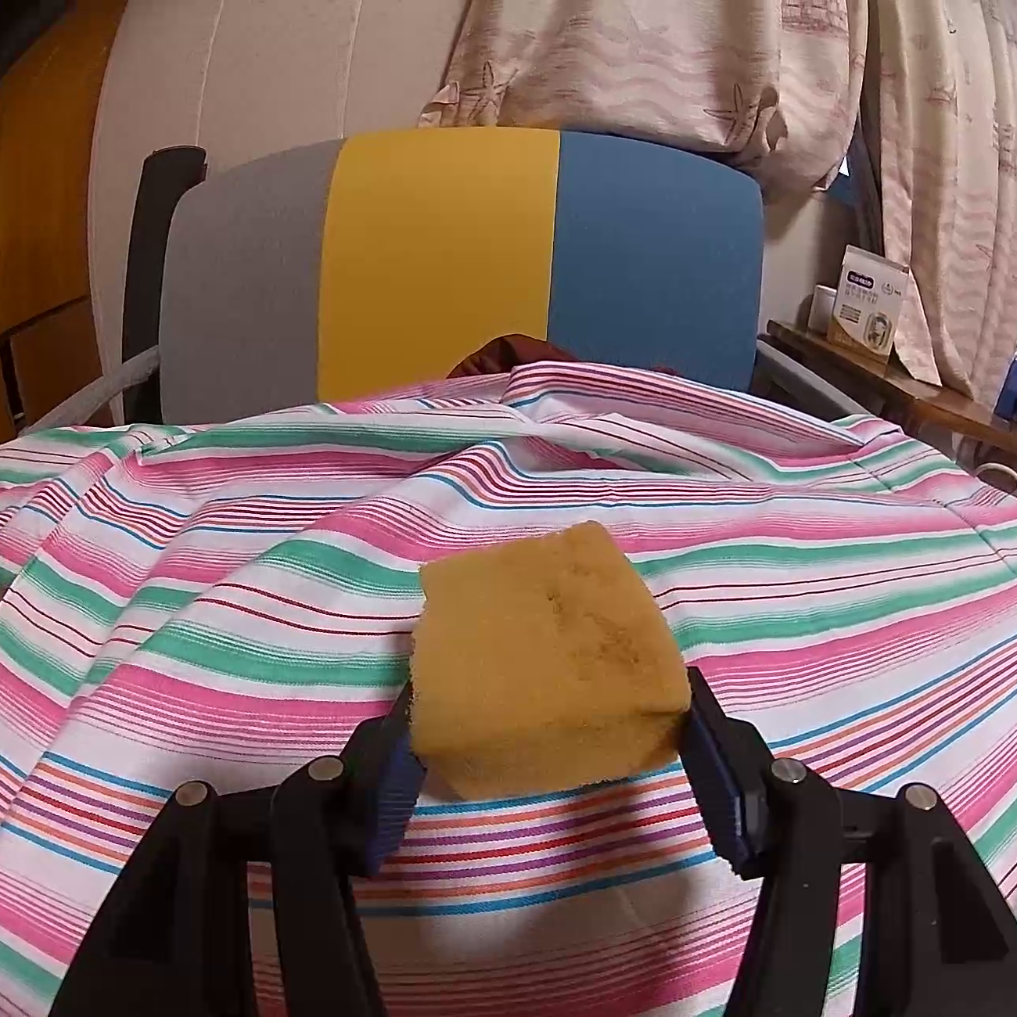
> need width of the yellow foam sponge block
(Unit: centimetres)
5.8
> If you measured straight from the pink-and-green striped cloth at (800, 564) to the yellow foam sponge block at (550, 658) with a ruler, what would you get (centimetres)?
18.0
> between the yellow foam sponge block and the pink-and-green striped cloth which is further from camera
pink-and-green striped cloth
